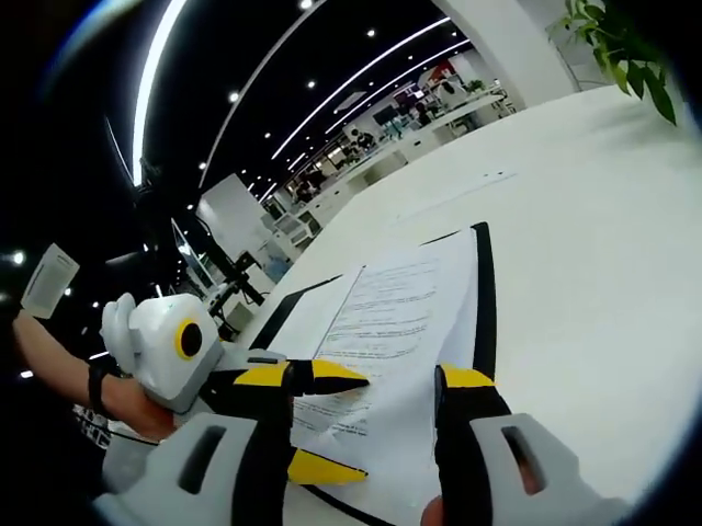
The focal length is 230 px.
* **the surface at (318, 219) / the surface at (308, 189) distance:** 225cm
* **the surface at (302, 243) or the surface at (308, 189) farther away:** The surface at (308, 189)
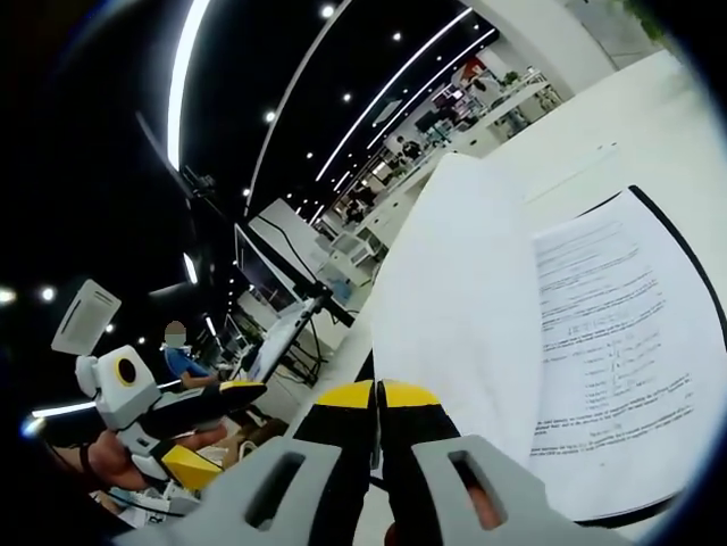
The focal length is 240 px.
* **the surface at (553, 259) / the surface at (437, 124) distance:** 557cm
* **the surface at (486, 138) or the surface at (437, 124) farther away:** The surface at (437, 124)
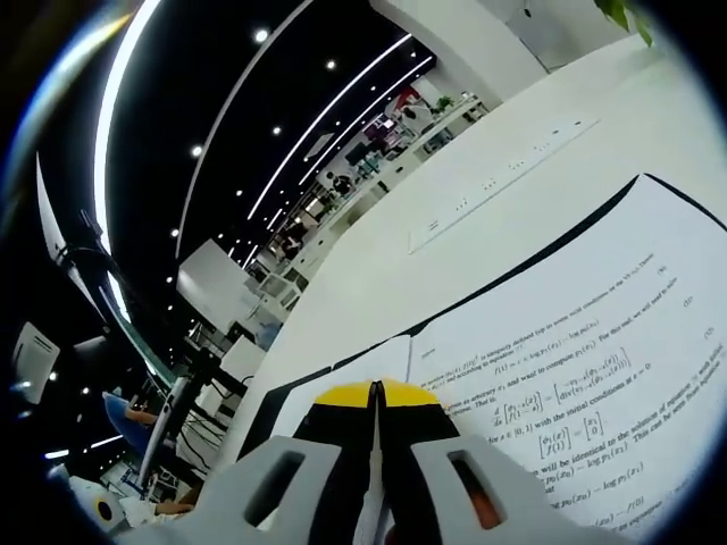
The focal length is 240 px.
* **the surface at (516, 422) / the surface at (265, 291) distance:** 342cm
* **the surface at (423, 392) or the surface at (265, 291) farther away:** The surface at (265, 291)
